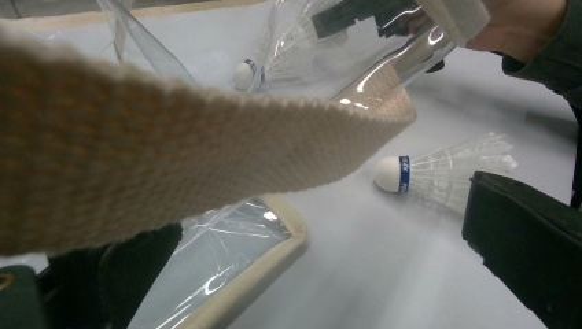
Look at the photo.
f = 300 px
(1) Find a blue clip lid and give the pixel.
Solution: There isn't a blue clip lid in this view.
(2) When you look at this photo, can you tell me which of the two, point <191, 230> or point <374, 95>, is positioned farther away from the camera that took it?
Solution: I'd go with point <191, 230>.
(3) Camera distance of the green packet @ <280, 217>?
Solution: I can't see the green packet here.
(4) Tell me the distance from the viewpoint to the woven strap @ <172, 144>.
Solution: 1.2 in or so.
